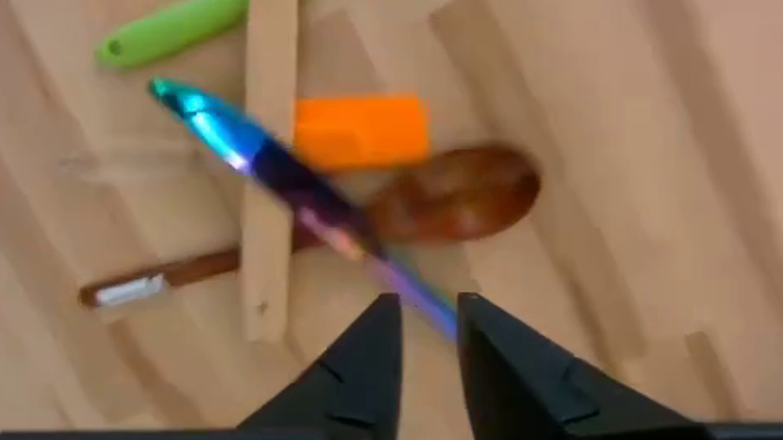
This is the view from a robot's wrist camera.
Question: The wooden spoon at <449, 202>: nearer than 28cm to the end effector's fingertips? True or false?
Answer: true

